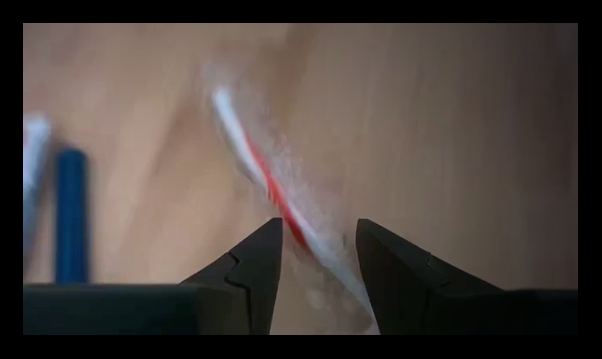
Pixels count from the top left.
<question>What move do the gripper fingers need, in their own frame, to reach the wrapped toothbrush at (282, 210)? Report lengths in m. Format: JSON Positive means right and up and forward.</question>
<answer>{"right_m": -0.017, "up_m": 0.001, "forward_m": 0.013}</answer>
